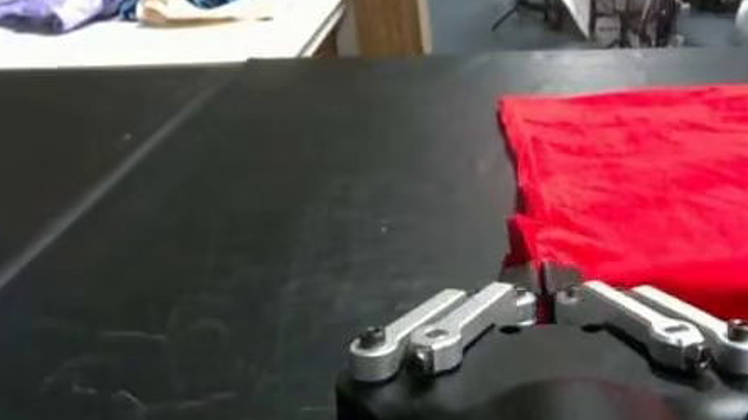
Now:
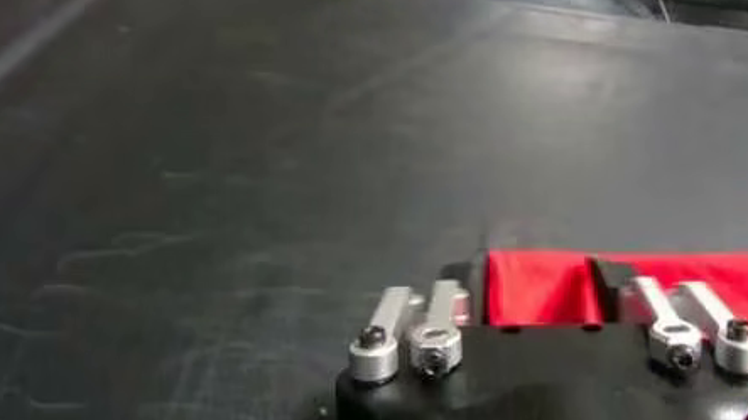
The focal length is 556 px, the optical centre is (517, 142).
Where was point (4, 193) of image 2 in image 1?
[191, 175]
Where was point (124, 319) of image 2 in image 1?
[269, 215]
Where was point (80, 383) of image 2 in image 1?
[253, 238]
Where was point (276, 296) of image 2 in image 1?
[352, 199]
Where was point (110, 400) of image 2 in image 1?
[271, 243]
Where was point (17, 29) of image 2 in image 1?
[175, 109]
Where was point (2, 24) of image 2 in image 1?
[166, 108]
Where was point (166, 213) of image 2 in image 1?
[282, 174]
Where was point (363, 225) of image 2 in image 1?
[400, 167]
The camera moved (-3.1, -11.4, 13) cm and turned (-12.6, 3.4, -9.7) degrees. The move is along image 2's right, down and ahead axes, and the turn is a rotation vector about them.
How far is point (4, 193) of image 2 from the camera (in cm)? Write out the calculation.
Same point in image 1: (191, 175)
Lens distortion: small
Corrected for the turn = (191, 175) rotated by (12.6, -3.4, 9.7) degrees = (147, -11)
Disparity in y = -11 - 193 = -204 px
Pixels from centre = -11 - 142 = -153 px
Depth = (focal length * move down - pixels from centre * move ahead) / disparity = (556 * (-11.4) - (-153) * 13) / (-204) = (-6338.4 - (-1989)) / (-204) = -4349.4 / (-204) = 21.3 cm
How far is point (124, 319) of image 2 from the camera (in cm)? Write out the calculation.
Same point in image 1: (269, 215)
Lens distortion: small
Corrected for the turn = (269, 215) rotated by (12.6, -3.4, 9.7) degrees = (229, 46)
Disparity in y = 46 - 319 = -273 px
Pixels from centre = 46 - 142 = -96 px
Depth = (focal length * move down - pixels from centre * move ahead) / disparity = (556 * (-11.4) - (-96) * 13) / (-273) = (-6338.4 - (-1248)) / (-273) = -5090.4 / (-273) = 18.6 cm
